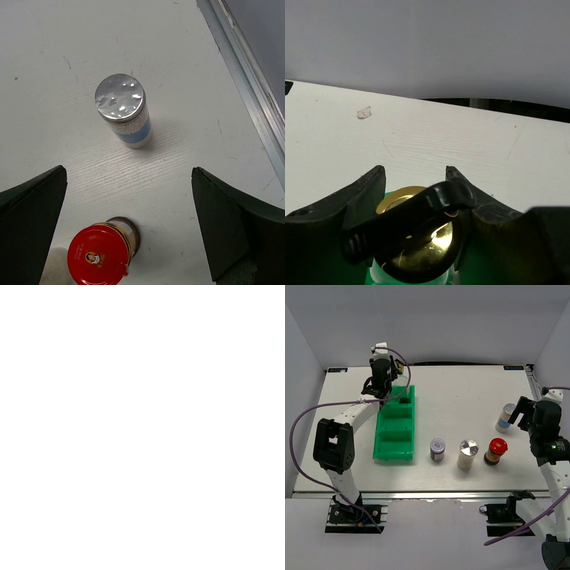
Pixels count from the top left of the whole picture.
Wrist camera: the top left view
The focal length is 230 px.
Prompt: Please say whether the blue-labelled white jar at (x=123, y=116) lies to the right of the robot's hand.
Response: No

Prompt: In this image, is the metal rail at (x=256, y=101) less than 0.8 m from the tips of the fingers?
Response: Yes

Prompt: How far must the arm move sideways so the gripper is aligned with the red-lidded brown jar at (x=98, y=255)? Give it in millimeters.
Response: Left: 35 mm

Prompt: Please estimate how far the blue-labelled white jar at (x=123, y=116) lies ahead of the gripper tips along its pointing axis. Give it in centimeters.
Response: 10.7 cm

